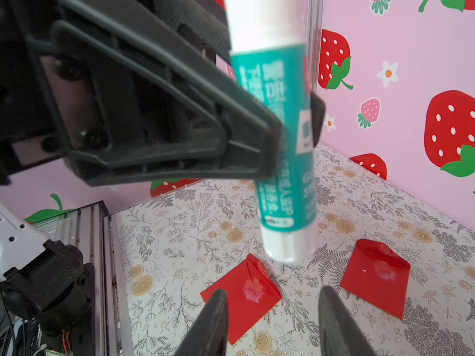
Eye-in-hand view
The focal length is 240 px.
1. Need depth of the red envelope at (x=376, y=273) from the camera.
45.9 cm
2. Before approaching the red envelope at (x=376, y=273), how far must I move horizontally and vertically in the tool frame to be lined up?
19.9 cm right, 28.7 cm down
